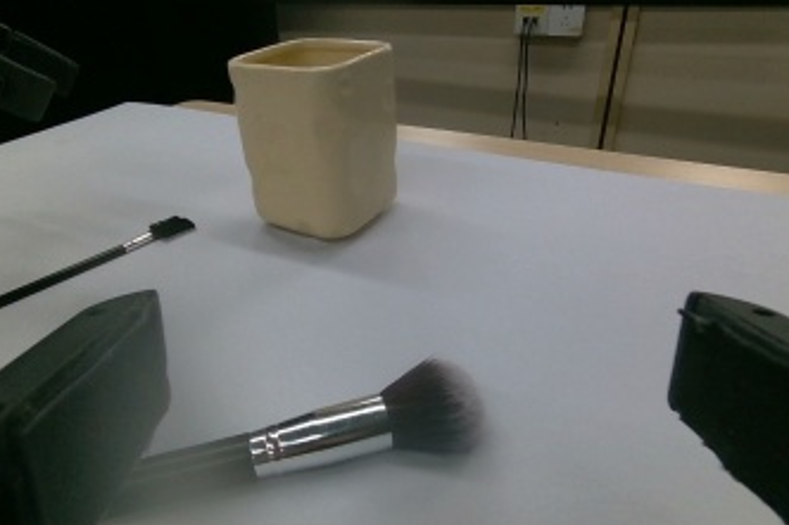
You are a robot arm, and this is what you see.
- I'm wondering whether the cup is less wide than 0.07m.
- no
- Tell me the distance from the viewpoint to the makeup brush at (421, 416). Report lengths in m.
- 0.191m from the camera.
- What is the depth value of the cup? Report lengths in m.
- 0.274m.
